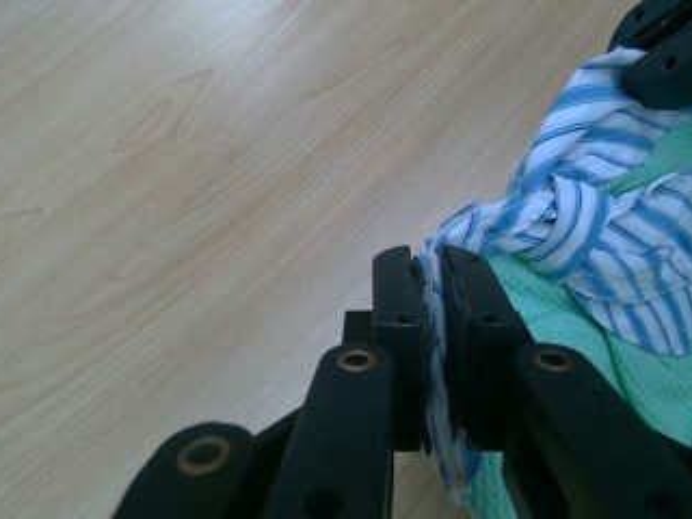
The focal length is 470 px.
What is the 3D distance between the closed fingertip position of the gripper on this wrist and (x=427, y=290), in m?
0.017

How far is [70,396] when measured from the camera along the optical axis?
0.566 feet

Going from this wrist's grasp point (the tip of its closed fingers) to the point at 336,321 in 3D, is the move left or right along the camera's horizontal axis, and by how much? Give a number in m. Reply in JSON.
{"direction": "left", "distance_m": 0.020}

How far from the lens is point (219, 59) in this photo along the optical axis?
0.235 metres

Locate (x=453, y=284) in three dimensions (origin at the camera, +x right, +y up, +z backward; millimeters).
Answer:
(20, -5, -85)

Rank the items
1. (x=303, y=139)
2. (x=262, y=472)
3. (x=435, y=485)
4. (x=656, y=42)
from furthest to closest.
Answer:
1. (x=303, y=139)
2. (x=435, y=485)
3. (x=656, y=42)
4. (x=262, y=472)

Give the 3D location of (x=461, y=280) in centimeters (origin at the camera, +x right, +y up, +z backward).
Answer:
(2.1, -0.4, -8.4)

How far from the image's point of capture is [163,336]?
17.9 cm

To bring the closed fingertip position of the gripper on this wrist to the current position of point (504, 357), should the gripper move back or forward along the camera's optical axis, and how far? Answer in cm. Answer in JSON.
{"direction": "back", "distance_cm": 4.0}

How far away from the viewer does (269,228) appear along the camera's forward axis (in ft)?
0.640

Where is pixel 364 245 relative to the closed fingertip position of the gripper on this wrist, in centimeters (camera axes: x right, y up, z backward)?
(-0.9, 1.3, -7.6)

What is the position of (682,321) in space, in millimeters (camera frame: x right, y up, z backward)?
(112, -21, -148)

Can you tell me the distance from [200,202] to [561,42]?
19.1 centimetres

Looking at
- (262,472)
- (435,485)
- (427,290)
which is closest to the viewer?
(262,472)

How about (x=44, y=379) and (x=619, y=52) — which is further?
(x=44, y=379)

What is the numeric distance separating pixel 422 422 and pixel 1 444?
0.529 ft

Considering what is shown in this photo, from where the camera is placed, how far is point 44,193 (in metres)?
0.208

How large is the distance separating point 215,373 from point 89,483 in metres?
0.052

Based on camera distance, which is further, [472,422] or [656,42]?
[656,42]

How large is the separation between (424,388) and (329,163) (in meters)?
0.141

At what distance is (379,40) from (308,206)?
0.101 m

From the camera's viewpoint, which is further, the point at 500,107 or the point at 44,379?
the point at 500,107

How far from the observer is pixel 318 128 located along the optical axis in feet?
0.702

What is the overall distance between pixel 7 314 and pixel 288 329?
10.8 cm

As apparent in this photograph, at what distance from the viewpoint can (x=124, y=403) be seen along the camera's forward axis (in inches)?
6.70

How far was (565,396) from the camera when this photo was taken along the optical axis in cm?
5.9

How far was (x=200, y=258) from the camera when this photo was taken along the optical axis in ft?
0.628
